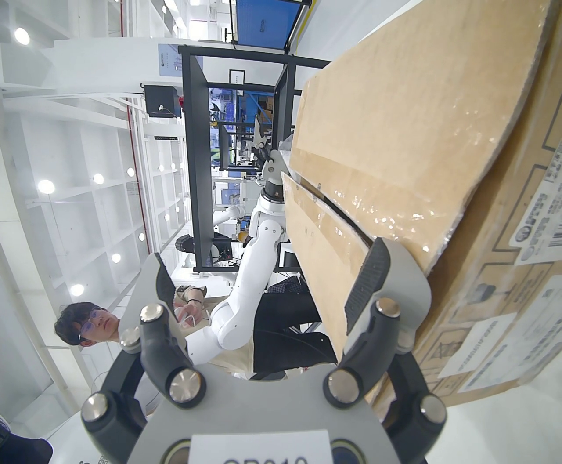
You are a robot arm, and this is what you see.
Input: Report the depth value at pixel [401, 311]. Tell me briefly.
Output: Its depth is about 7.5 centimeters.
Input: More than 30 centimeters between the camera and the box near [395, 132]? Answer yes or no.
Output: no
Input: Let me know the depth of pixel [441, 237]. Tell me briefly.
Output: Estimated at 8.0 centimeters.
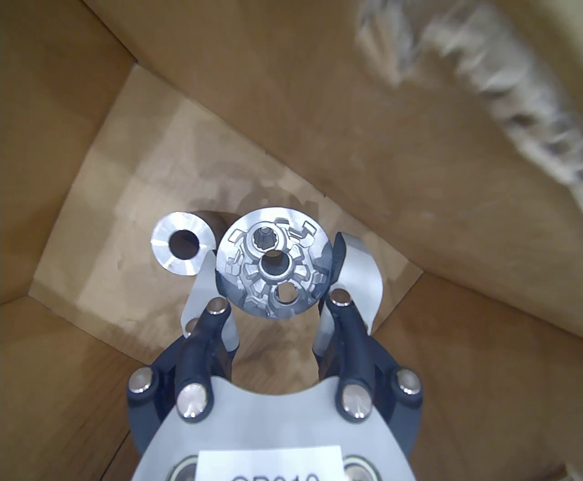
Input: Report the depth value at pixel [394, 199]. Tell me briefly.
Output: Its depth is about 9.7 centimeters.
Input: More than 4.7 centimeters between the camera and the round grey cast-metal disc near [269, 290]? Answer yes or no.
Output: yes
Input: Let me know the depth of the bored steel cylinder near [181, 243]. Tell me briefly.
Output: Estimated at 13.6 centimeters.
